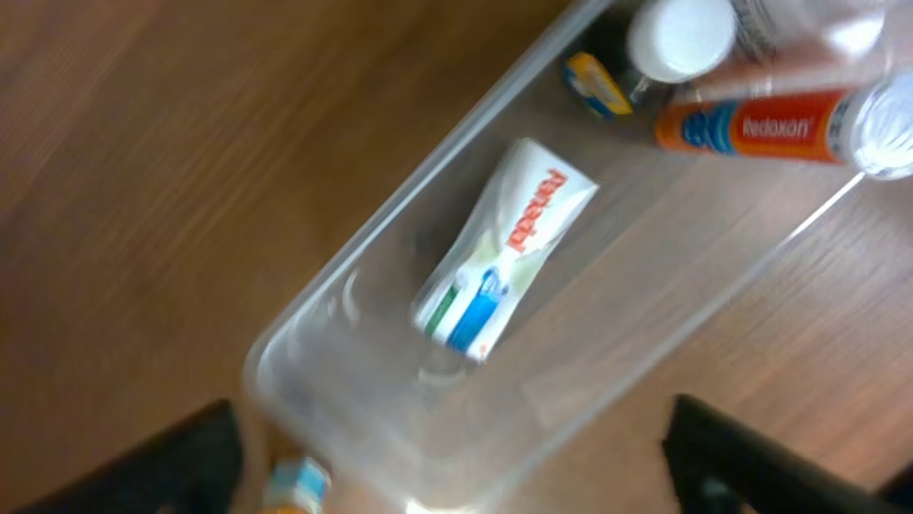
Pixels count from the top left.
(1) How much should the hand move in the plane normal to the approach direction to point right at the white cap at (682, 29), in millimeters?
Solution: Right 79 mm; up 73 mm.
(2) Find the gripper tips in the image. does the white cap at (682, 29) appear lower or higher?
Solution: Higher.
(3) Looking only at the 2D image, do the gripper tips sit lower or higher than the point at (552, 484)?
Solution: Higher.
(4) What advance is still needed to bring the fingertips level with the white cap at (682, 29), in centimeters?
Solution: 10.8 cm.
